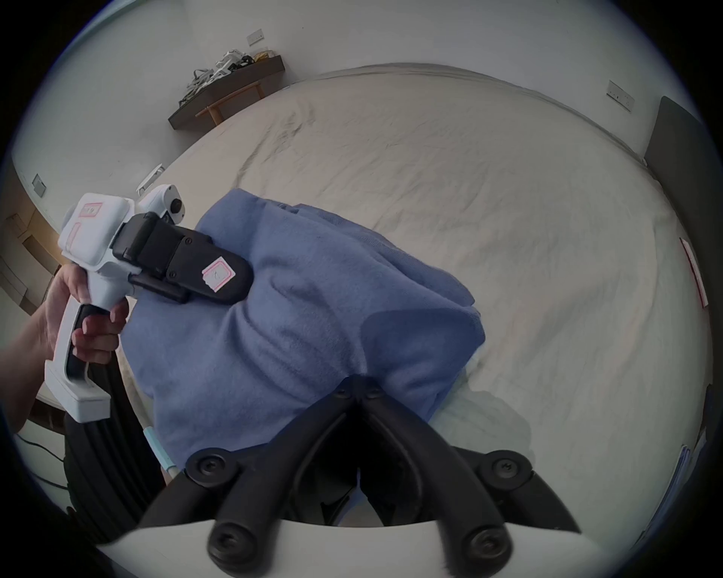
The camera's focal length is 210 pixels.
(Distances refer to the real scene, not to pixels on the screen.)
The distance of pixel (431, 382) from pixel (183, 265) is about one hundred seventy-four millimetres.
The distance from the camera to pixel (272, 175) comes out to two hundred forty-five millimetres.
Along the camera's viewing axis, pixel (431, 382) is one hundred four millimetres out.
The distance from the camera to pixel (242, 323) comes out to one hundred seventeen millimetres.
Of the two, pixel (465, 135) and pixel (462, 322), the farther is pixel (465, 135).
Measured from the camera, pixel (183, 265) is one hundred fourteen millimetres away.
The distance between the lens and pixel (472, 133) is two hundred thirty-five millimetres.
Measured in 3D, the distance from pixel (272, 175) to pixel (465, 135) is two hundred eighty millimetres.
